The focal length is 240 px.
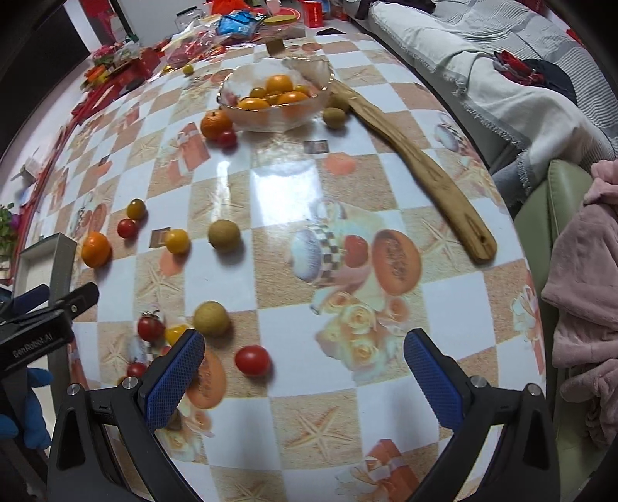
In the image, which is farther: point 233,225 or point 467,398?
point 233,225

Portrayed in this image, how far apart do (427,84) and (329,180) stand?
132.8 centimetres

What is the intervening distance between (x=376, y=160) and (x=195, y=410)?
0.892 ft

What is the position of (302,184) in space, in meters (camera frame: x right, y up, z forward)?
(-0.001, 0.070, 0.202)

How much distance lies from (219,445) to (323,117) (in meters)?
0.32

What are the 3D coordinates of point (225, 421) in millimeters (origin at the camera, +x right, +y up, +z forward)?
(-59, -121, 145)

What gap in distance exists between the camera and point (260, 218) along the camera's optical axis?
194 mm

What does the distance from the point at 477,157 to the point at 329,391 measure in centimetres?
27.7

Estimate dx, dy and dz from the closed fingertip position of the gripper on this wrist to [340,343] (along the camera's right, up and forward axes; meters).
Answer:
(0.025, -0.020, 0.029)

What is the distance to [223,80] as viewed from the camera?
0.28 meters

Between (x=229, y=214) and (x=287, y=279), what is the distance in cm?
7.9

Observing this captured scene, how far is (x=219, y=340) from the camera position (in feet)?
0.54

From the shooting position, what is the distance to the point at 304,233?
186mm

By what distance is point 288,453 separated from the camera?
0.14m

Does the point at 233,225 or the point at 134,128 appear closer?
the point at 233,225

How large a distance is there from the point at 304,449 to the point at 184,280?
6.50 inches

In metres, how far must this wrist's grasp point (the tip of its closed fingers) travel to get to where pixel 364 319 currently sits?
0.05

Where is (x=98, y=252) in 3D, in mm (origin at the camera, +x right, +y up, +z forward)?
(-212, 11, 179)

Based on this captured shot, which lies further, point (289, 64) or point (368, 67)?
point (368, 67)

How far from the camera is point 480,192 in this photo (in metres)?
0.18

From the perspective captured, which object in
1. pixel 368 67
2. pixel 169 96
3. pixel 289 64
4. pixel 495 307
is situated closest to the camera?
pixel 495 307

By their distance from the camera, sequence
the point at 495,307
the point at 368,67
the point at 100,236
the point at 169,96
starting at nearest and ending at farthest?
the point at 495,307 < the point at 100,236 < the point at 368,67 < the point at 169,96

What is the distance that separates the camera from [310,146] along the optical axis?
216 millimetres

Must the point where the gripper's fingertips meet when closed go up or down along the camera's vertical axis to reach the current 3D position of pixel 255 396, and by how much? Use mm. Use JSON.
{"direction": "down", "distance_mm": 60}

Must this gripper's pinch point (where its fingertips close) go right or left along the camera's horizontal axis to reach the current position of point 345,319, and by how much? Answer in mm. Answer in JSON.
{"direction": "right", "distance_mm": 29}

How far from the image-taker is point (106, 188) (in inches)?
9.19

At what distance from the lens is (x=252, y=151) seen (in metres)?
0.22
